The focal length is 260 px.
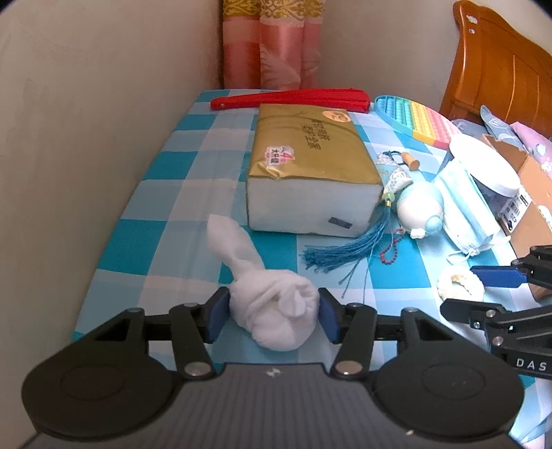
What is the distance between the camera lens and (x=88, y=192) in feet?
0.54

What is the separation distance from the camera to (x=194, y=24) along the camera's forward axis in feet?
1.00

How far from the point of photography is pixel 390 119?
0.38 metres

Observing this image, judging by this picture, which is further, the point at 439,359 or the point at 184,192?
the point at 184,192

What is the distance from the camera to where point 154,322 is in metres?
0.09

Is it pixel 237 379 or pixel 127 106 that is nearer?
pixel 237 379

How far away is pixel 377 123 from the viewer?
0.38 metres

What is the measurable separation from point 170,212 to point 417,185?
22.1cm

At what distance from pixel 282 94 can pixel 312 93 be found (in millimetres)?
53

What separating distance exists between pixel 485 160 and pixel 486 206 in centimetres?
7.3

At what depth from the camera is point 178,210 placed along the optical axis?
222 mm

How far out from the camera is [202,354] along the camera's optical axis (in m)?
0.07

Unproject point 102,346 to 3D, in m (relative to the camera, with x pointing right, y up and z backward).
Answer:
(-0.052, -0.035, -0.060)

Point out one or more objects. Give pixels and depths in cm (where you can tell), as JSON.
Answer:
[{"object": "wooden headboard", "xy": [500, 69]}, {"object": "cream scrunchie", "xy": [460, 285], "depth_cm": 17.3}, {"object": "gold tissue pack", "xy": [307, 165], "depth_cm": 16.9}, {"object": "blue-and-white checked bench", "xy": [179, 165], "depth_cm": 26.8}, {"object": "rolled white cloth", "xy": [272, 300], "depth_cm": 12.8}]

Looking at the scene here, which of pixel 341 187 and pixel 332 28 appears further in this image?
pixel 332 28

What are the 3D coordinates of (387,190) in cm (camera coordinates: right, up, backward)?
(10.2, 3.8, -21.4)

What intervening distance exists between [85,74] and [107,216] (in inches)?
4.91

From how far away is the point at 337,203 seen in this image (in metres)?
0.18
